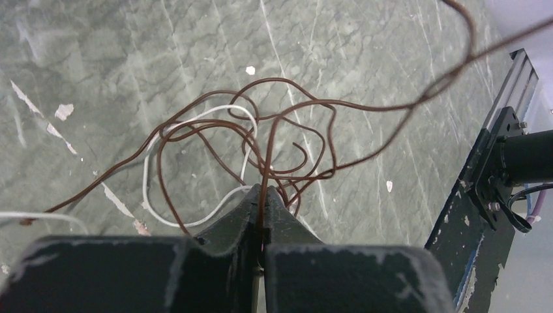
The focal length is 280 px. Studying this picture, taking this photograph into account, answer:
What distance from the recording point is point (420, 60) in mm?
320

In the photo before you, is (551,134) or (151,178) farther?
(551,134)

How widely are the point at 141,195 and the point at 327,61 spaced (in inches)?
7.06

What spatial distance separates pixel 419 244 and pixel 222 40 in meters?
0.25

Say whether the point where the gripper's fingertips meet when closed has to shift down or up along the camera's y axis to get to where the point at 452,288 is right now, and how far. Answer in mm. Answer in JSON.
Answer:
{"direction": "down", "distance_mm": 113}

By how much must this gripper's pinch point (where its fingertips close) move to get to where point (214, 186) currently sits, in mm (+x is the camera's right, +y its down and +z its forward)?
(-31, 0, 22)

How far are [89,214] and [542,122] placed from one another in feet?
2.25

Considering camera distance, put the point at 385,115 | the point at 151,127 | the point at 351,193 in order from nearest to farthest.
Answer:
the point at 151,127, the point at 351,193, the point at 385,115

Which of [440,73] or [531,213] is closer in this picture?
[440,73]

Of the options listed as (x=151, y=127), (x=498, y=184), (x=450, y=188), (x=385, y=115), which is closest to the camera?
(x=151, y=127)

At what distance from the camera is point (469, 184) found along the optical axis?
1.064ft

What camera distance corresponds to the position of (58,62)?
13.9 centimetres

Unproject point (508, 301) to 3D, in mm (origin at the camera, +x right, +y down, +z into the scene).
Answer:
(277, 170, 331)

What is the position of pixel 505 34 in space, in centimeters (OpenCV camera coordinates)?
(43.0, -23.1, 52.0)

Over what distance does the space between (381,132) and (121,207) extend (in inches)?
8.62

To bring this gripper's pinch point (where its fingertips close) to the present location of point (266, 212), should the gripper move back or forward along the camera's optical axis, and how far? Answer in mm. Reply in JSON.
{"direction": "back", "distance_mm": 45}

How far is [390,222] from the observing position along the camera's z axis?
24.9 centimetres

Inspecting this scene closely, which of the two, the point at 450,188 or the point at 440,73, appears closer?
the point at 450,188

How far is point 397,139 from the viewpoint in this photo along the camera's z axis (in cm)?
27.4

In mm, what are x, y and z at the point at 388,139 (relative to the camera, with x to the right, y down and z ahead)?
(107, -18, 266)

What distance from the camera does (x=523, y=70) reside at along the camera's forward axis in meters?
0.50

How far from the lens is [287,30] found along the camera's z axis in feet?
0.73

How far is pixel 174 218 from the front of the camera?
156 mm

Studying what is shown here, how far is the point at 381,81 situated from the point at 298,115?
113 millimetres

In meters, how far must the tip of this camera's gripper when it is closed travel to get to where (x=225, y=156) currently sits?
0.04

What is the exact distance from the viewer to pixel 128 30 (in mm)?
159

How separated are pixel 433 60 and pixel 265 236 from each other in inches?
13.69
